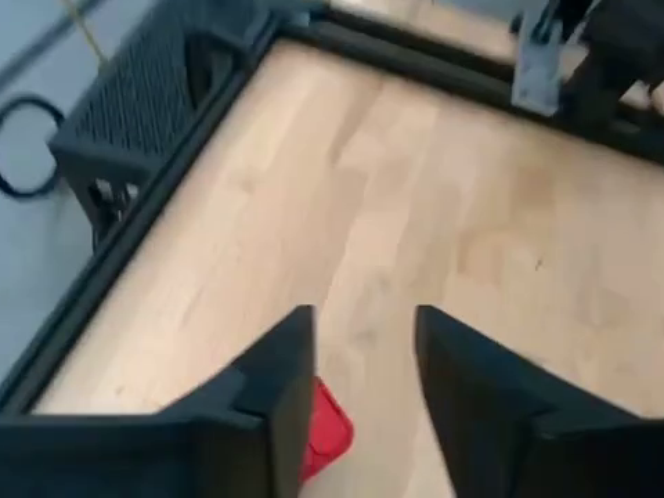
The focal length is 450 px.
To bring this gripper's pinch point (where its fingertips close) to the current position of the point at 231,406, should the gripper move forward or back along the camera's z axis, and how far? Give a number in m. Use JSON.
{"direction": "back", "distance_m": 0.048}

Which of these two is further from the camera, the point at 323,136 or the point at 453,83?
the point at 453,83

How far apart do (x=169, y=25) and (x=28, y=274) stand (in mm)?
769

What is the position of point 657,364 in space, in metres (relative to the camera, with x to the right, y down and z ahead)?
(0.277, 0.098, 0.383)

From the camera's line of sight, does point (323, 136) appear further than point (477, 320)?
Yes

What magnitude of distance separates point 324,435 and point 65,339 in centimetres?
19.8

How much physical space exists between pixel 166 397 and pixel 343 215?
212 millimetres

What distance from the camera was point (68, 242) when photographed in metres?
1.254

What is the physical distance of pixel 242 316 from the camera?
1.142ft

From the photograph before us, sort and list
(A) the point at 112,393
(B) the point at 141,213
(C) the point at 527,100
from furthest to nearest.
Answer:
(C) the point at 527,100 → (B) the point at 141,213 → (A) the point at 112,393

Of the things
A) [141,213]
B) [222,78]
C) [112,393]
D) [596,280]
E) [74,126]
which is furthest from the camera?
[74,126]

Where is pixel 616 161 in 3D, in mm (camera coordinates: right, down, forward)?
(320, -99, 508)

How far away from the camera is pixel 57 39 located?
68.02 inches

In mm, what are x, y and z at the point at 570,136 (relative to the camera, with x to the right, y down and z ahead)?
(273, -129, 518)

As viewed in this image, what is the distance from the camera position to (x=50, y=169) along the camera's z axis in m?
1.347

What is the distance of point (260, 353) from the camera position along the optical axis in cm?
7.9

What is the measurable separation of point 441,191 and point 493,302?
12.1 cm

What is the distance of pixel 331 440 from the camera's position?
23.4 centimetres

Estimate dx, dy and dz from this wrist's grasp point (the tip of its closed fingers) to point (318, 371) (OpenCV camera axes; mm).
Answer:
(-18, 71, 225)

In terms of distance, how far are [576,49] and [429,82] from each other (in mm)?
197

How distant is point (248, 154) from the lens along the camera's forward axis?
43.2 centimetres

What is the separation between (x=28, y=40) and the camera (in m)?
1.699

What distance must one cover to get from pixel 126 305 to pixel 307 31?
1.217ft

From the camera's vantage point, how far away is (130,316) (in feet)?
1.095

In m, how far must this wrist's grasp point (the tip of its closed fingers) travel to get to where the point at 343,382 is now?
0.238

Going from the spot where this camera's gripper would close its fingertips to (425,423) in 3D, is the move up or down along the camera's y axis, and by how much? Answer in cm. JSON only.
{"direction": "down", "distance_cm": 10.8}
